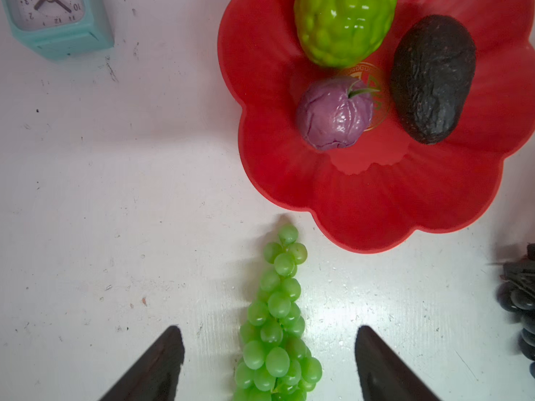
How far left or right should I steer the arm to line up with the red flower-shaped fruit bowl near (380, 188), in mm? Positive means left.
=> -106
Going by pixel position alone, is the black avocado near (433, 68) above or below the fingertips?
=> Above.
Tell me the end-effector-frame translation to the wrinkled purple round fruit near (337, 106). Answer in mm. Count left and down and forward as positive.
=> [-51, -68, 125]
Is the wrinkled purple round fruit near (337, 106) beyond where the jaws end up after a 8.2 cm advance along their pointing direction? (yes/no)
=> Yes.
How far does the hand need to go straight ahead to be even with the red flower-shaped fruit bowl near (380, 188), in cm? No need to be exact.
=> 15
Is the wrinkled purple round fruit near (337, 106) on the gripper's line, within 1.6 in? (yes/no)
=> No.
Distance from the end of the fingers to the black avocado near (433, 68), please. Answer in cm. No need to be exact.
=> 21
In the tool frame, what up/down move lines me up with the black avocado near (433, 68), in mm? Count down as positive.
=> -91
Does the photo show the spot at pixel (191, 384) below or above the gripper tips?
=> Below.
